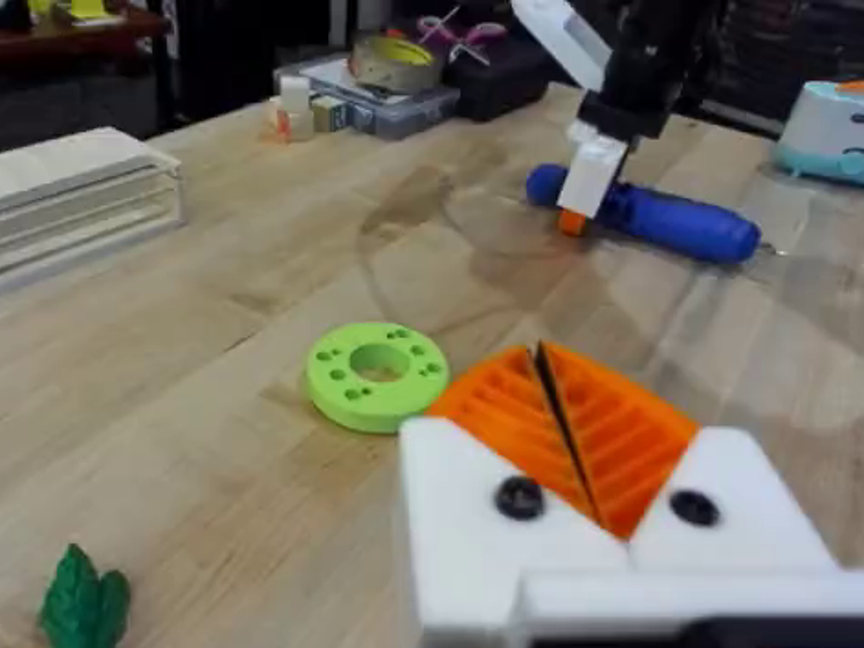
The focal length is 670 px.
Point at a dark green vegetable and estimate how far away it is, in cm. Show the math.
Location: (88, 603)
Edges: (47, 595), (126, 625)
Span in the image = sqrt((126 - 47)^2 + (625 - 595)^2) = 85 px
Physical span: about 3.4 cm
Distance from the camera = focal length * physical span / span in the image = 670 * 3.4 / 85 = 26.8 cm
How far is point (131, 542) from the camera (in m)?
0.322
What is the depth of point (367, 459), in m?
0.374
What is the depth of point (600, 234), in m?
0.607
